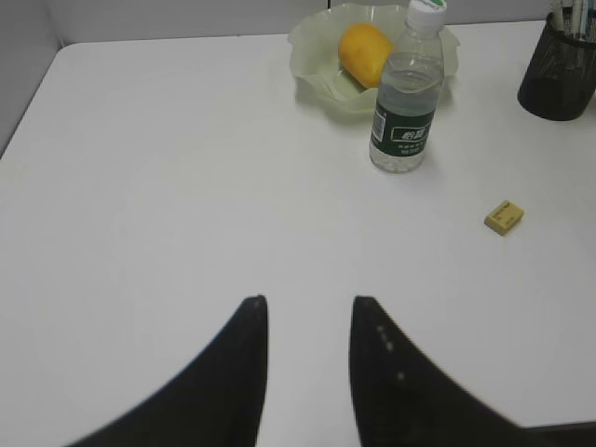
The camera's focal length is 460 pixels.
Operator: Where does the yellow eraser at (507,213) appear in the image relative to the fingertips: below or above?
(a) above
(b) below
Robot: a
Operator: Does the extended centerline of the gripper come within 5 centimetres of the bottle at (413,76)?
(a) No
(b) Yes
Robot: a
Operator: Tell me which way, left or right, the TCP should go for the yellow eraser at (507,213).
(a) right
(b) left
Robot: a
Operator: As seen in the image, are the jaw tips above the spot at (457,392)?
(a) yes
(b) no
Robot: a
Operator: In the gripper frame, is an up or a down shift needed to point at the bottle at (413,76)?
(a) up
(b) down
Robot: a
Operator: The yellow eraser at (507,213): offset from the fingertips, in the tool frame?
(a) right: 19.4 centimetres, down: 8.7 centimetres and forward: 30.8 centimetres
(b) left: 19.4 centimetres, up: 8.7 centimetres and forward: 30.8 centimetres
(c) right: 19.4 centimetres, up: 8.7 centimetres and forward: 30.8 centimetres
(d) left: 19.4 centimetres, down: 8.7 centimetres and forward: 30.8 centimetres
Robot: a
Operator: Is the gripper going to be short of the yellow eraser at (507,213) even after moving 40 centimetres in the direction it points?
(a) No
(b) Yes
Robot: a
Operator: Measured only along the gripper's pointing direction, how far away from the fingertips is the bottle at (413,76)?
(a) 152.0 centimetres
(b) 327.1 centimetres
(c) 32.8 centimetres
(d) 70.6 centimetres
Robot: c
